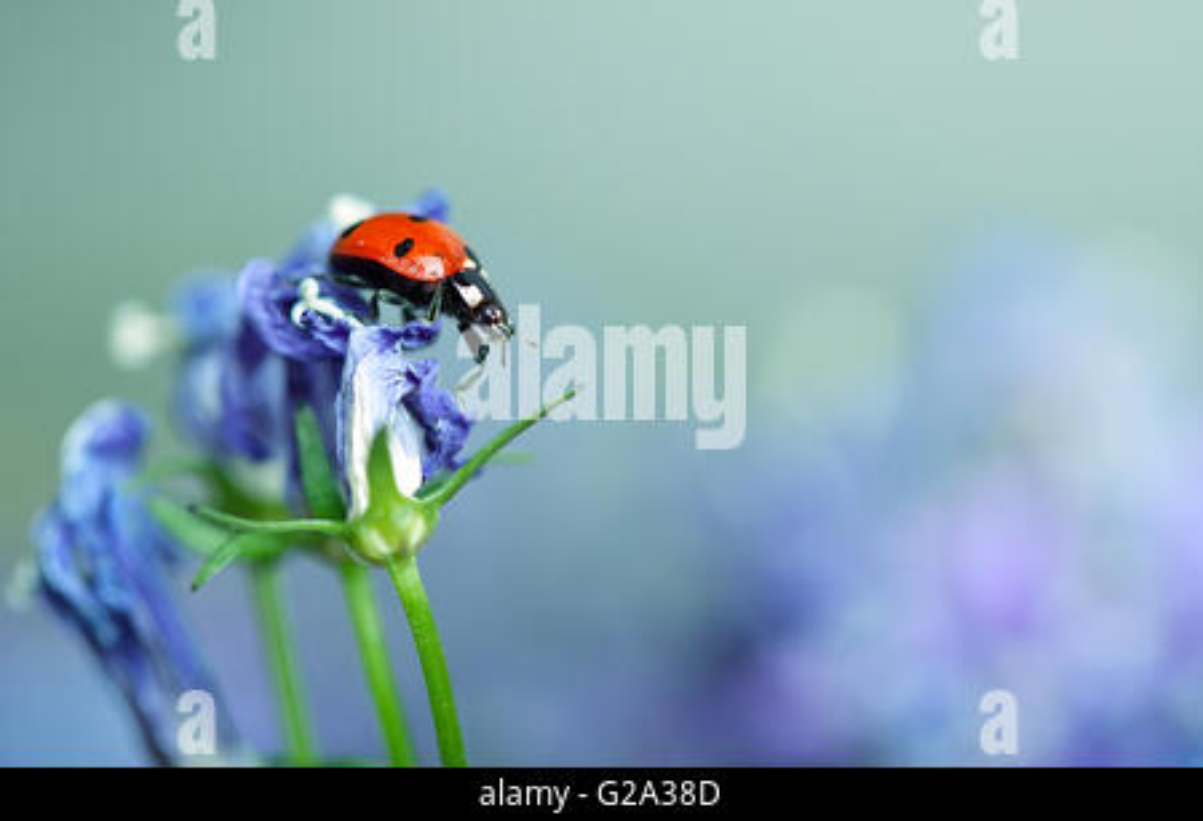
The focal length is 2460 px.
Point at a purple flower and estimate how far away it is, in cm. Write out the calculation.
Pixel: (118, 576)
Edge pixels: (78, 421), (169, 760)
Span in the image = √((169 − 78)² + (760 − 421)²) = 351 px
True span ≈ 1.5 cm
Depth = focal length × true span ÷ span in the image = 2460 × 1.5 ÷ 351 = 10.5 cm
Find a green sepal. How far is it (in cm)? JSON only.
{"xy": [487, 455], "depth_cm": 8.9}
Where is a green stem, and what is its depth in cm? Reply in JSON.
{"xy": [431, 659], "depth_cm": 8.8}
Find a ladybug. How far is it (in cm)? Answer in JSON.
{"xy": [423, 274], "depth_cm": 9.6}
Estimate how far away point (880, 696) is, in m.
0.125
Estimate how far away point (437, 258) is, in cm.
9.7
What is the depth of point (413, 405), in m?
0.093
